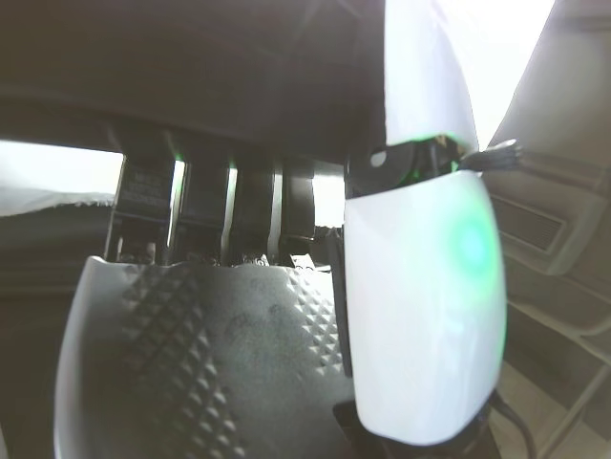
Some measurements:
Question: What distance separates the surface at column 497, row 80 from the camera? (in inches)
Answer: roughly 22.5 in

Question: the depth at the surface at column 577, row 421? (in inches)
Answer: roughly 75.0 in

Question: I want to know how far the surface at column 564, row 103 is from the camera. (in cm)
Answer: roughly 165.6 cm

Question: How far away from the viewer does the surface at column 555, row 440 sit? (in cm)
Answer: roughly 192.3 cm

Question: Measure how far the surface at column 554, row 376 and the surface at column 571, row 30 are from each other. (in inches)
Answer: roughly 77.5 in

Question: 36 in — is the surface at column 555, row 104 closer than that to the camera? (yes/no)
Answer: no

